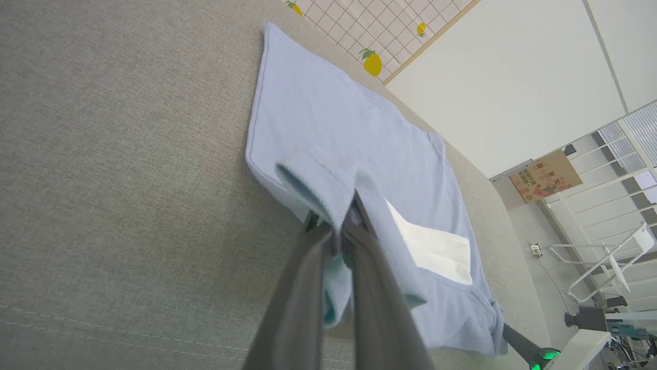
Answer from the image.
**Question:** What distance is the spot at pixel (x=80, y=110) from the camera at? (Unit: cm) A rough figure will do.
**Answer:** 16 centimetres

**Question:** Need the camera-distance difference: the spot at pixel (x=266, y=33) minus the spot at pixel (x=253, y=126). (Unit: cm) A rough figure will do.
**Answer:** 7 centimetres

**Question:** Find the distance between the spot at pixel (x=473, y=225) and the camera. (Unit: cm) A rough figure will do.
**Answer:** 46 centimetres

